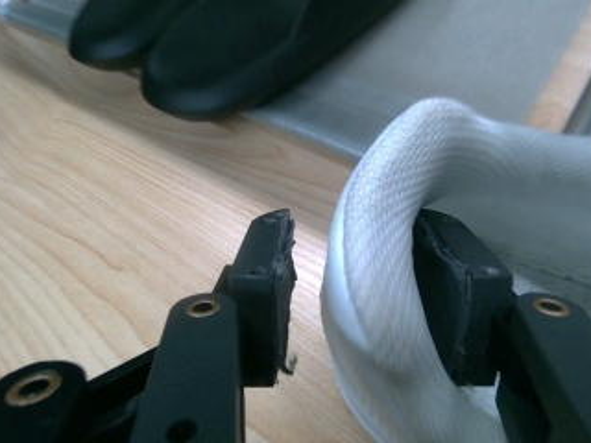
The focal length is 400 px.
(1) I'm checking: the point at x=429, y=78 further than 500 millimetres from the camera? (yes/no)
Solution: No
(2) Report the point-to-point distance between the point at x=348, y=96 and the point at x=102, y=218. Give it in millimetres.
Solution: Approx. 152 millimetres
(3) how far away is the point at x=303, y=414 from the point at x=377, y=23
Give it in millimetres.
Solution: Approx. 209 millimetres
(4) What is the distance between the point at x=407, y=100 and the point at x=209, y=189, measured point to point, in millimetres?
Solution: Approx. 112 millimetres
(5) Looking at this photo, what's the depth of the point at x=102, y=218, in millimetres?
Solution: Approx. 231 millimetres
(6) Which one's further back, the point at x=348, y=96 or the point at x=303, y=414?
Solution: The point at x=348, y=96
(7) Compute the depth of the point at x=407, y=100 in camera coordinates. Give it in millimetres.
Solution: Approx. 199 millimetres
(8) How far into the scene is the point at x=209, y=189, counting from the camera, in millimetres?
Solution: Approx. 217 millimetres
